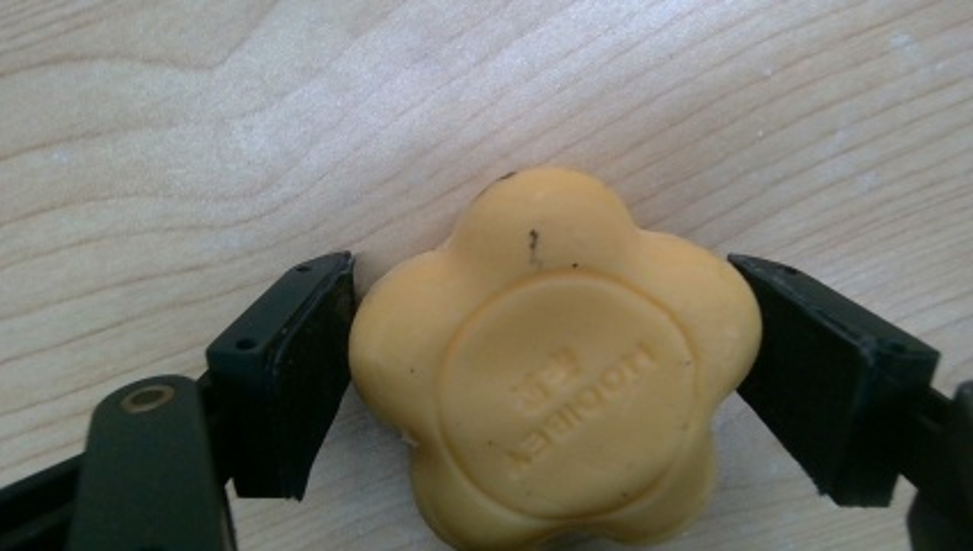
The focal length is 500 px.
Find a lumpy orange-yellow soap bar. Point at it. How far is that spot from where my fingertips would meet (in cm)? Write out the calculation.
Where the fingertips would meet: pixel (529, 308), depth ≈ 11.4 cm
Lumpy orange-yellow soap bar: pixel (556, 338), depth ≈ 6.5 cm
Forward = object depth - fingertip depth = 6.5 - 11.4 = -4.9 cm
Right of the fingertips ≈ 0.0 cm
Down from the fingertips ≈ 0.1 cm
Distance = √(forward² + right² + down²) = √((-4.9)² + 0.0² + 0.1²) = 4.9 cm
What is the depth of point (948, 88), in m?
0.100
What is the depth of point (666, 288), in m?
0.067
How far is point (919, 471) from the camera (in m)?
0.061
